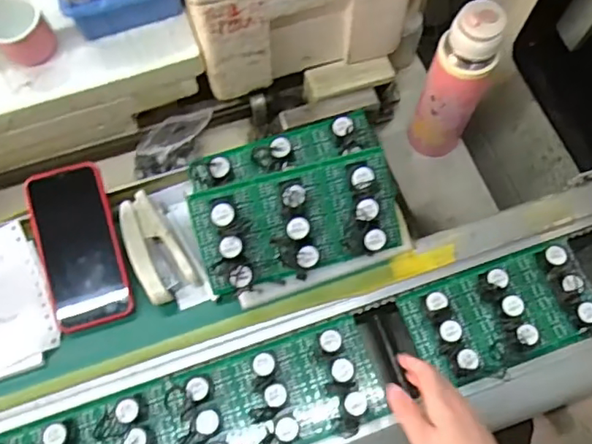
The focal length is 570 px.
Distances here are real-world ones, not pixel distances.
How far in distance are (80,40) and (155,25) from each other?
87 mm

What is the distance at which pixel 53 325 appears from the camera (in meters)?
0.569

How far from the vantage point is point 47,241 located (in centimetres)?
58.6

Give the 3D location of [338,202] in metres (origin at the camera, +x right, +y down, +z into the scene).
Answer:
(0.042, -0.019, 0.577)

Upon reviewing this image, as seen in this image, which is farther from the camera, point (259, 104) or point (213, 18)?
point (259, 104)

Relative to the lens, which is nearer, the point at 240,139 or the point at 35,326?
the point at 35,326

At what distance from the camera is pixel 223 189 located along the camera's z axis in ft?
1.849

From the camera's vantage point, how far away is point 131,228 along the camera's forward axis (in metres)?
0.596

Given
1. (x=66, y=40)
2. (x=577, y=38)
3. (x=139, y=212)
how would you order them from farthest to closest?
1. (x=577, y=38)
2. (x=66, y=40)
3. (x=139, y=212)

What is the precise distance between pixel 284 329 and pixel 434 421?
19.4 centimetres

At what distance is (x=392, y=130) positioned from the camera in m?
0.787

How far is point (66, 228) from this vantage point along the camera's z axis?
586 mm

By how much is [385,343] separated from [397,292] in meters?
0.079

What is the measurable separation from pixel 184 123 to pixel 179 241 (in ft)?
0.595

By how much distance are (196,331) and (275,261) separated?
0.347 feet

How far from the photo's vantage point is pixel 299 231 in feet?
1.801

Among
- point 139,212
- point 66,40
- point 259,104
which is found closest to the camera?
point 139,212

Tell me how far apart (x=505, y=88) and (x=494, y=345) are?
0.396 meters

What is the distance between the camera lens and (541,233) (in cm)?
62.6

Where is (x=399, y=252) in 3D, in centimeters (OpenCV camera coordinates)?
(10.7, 3.1, 59.6)

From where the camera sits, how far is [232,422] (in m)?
0.553

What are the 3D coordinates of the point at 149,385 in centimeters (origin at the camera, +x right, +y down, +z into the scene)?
(-14.4, 16.1, 56.4)

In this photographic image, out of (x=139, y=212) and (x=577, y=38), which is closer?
(x=139, y=212)
